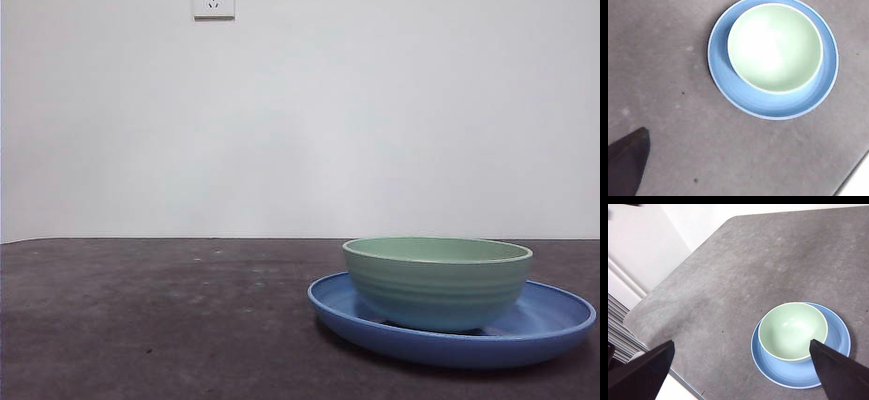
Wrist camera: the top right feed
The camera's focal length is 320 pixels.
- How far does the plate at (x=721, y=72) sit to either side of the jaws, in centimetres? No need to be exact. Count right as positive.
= -7
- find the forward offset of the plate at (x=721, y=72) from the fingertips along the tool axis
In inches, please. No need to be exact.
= 13
